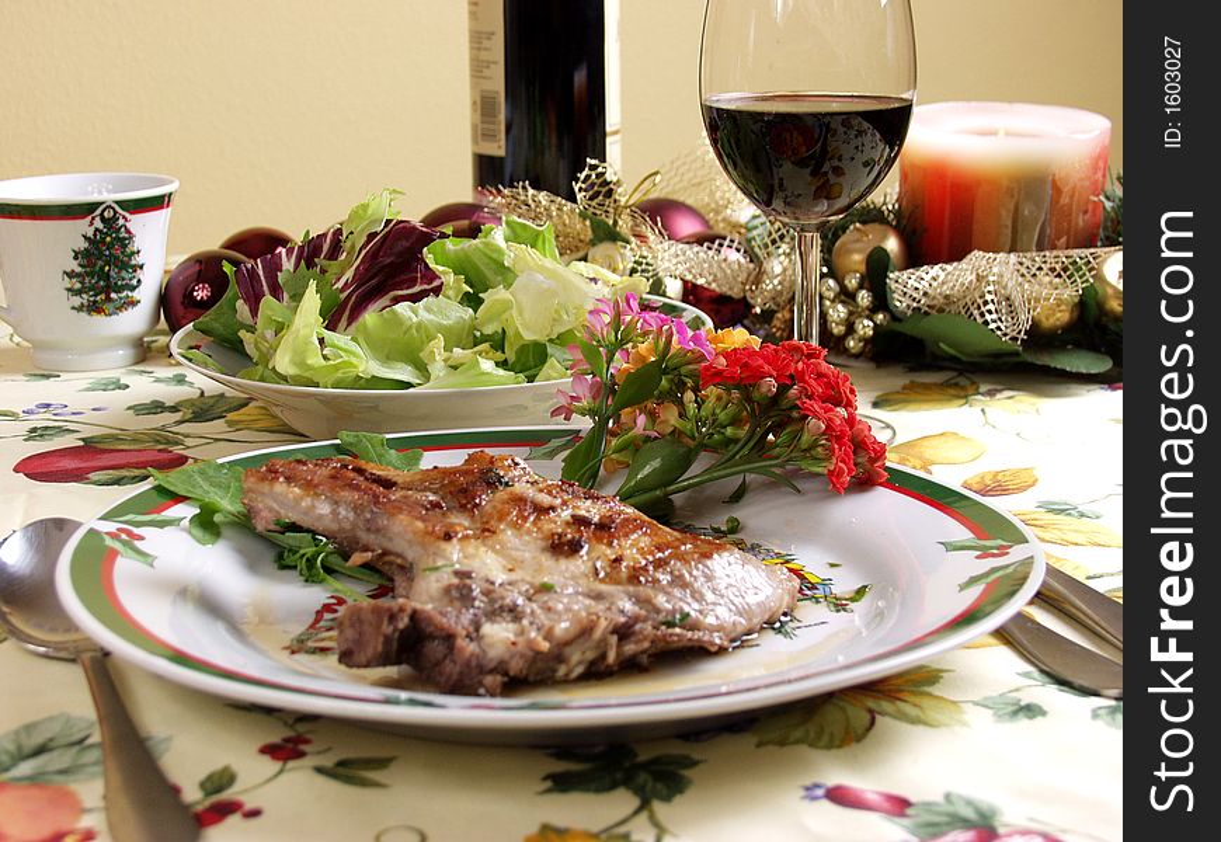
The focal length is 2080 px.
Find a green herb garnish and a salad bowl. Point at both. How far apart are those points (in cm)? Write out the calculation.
Green herb garnish: at (292, 540), depth ≈ 62.1 cm
Salad bowl: at (389, 402), depth ≈ 73.5 cm
Difference in the image plane ≈ 4.6 cm
Depth difference = 73.5 − 62.1 = 11.4 cm
Straight-line distance = √(difference in the image plane² + depth difference²) = √(4.6² + 11.4²) = 12.3 cm
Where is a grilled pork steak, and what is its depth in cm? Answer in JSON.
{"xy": [512, 570], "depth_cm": 56.1}
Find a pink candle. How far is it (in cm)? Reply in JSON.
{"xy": [1001, 178], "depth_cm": 91.3}
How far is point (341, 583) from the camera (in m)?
0.61
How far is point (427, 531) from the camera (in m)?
0.58
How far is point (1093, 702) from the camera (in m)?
0.56
